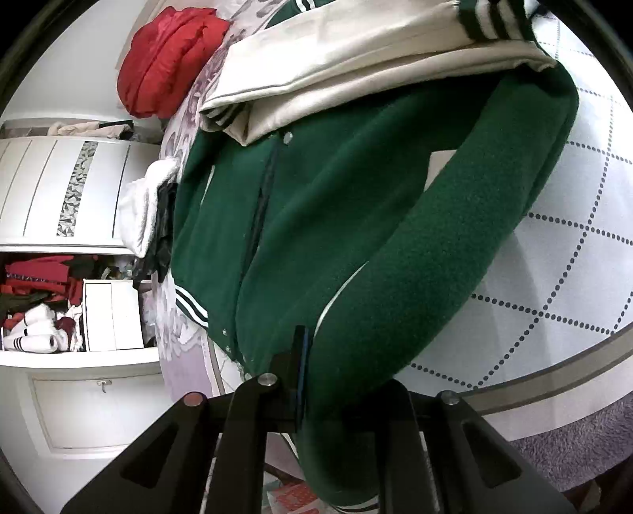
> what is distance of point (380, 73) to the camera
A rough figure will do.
Roughly 13 centimetres.
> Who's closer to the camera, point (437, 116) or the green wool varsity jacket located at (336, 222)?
Closer: point (437, 116)
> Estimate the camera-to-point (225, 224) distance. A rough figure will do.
About 31 centimetres.
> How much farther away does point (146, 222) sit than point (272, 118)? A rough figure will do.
Point (146, 222) is 32 centimetres farther back.
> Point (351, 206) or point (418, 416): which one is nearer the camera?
Point (418, 416), I think.
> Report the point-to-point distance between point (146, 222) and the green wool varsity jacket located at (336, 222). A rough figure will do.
Around 62 centimetres.
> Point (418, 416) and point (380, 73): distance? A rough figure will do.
roughly 20 centimetres
